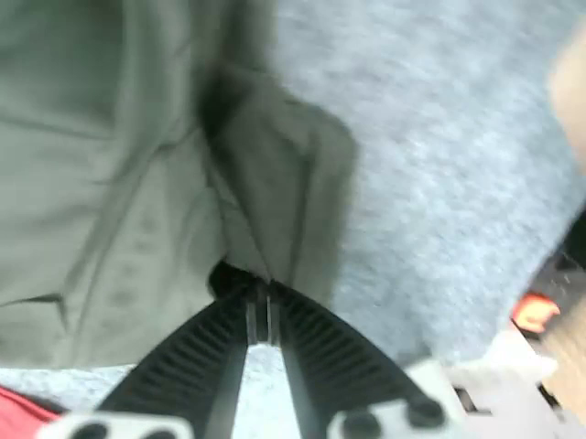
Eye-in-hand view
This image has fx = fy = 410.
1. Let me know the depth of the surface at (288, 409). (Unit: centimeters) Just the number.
24.0
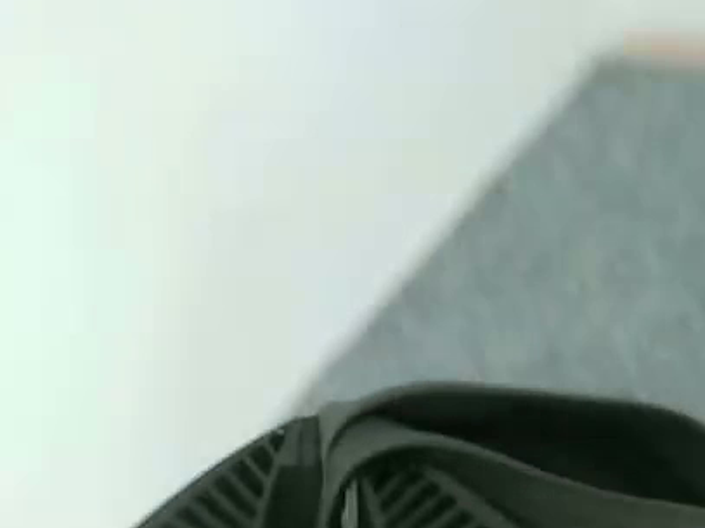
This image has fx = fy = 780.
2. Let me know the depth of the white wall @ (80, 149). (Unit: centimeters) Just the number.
46.2
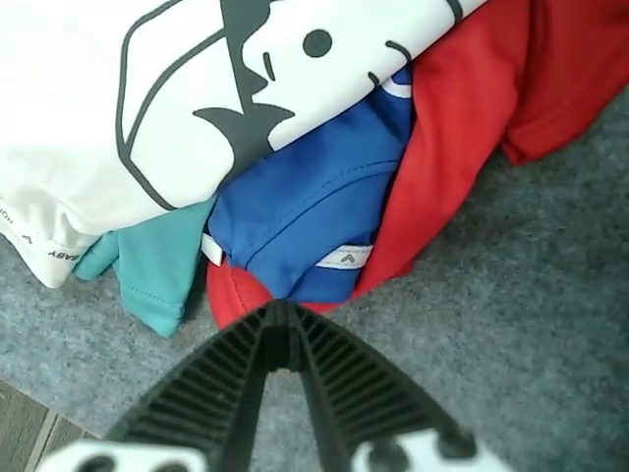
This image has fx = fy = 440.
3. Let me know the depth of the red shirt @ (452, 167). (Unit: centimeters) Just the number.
16.8
